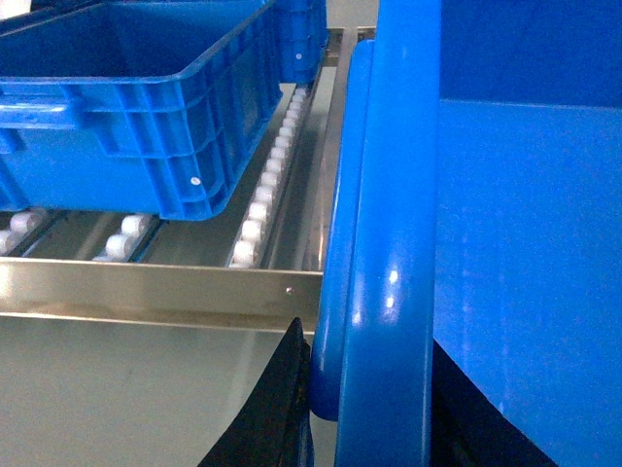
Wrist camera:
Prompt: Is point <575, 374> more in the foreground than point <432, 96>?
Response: No.

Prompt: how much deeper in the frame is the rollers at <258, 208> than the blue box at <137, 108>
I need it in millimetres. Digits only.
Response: 120

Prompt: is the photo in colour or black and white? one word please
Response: colour

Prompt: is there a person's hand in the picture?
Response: no, there's no hand in view.

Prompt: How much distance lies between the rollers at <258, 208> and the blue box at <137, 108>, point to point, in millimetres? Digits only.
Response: 172

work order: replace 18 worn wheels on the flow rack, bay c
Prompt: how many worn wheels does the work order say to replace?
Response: it says to replace 18 wheels.

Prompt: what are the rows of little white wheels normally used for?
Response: they let boxes or bins roll along easily.

